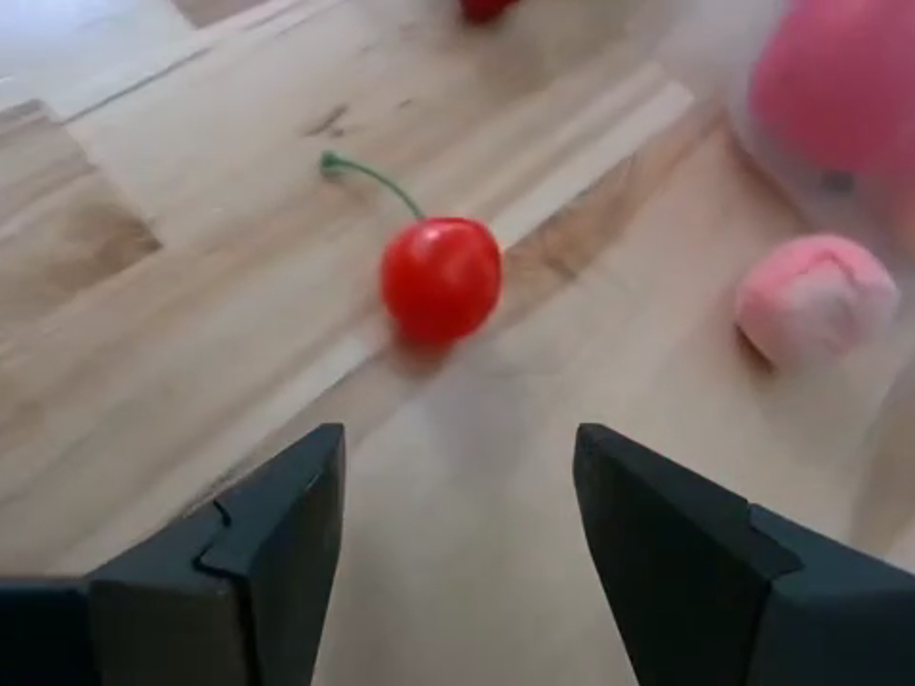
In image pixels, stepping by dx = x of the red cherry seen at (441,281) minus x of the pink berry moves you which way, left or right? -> left
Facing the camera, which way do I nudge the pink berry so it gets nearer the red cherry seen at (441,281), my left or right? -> right
